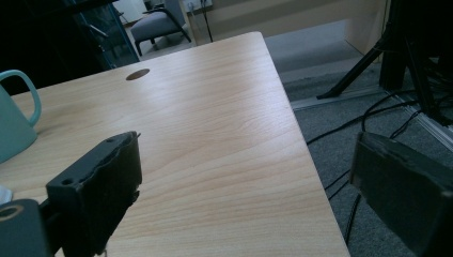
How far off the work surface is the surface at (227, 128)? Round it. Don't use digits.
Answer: zero inches
